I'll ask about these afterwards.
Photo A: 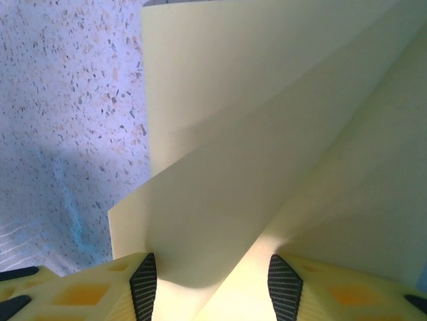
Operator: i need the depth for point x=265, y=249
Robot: The distance between the lens and point x=265, y=249 is 0.089 metres.
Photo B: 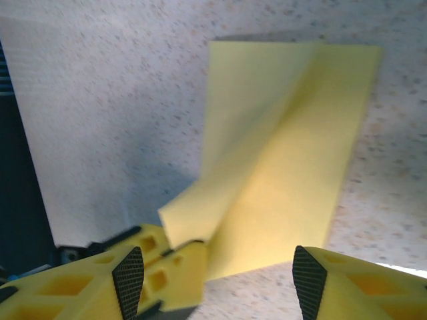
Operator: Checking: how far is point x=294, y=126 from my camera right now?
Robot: From the lens, point x=294, y=126 is about 0.130 metres away.
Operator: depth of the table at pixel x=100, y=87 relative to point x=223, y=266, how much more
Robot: The table at pixel x=100, y=87 is farther from the camera than point x=223, y=266 by 0.087 metres.
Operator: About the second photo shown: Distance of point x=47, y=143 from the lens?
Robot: The distance between the lens and point x=47, y=143 is 0.476 metres.
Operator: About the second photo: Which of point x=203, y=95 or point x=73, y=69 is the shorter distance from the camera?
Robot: Between point x=203, y=95 and point x=73, y=69, the one more in the foreground is point x=203, y=95.
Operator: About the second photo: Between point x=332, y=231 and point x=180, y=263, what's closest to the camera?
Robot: Between point x=332, y=231 and point x=180, y=263, the one that comes first in depth is point x=332, y=231.
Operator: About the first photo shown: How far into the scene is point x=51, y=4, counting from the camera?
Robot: Point x=51, y=4 lies at roughly 0.129 metres from the camera.
